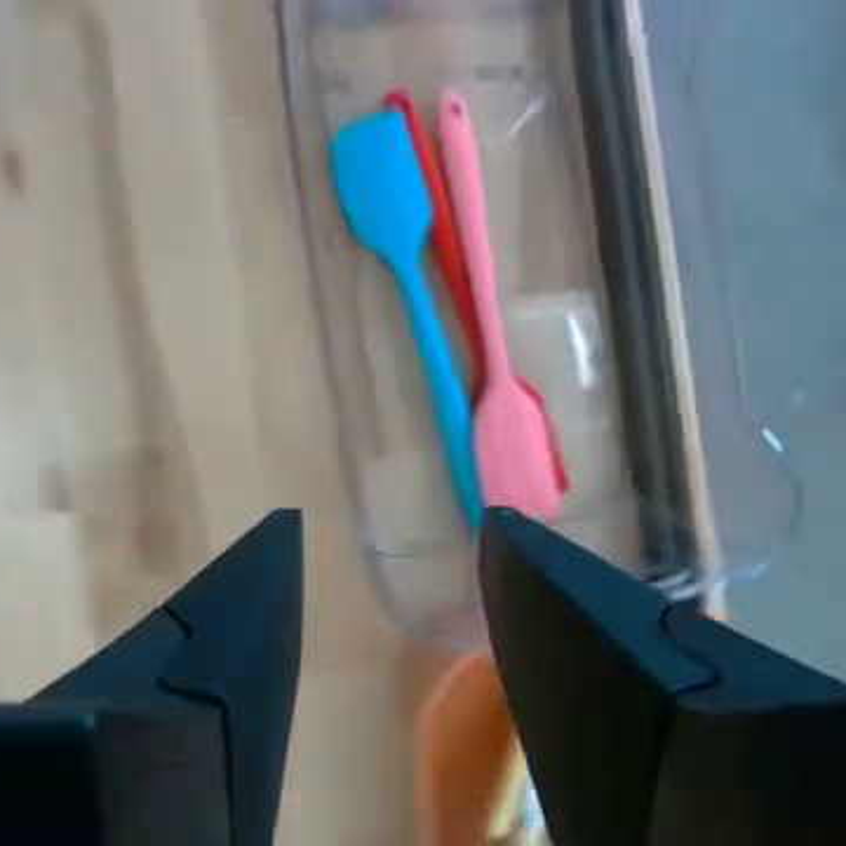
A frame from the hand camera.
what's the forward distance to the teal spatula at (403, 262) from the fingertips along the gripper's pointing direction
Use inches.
10.6 inches
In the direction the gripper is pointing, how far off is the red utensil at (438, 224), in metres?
0.277 metres
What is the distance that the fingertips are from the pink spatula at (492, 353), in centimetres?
26.8 centimetres
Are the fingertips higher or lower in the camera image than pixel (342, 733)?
higher
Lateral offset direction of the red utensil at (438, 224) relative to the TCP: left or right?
right
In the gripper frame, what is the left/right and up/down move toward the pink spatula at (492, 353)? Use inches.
2.5 inches right / 1.7 inches down
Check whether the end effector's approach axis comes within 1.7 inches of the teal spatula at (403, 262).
yes
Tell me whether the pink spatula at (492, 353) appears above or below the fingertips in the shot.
above
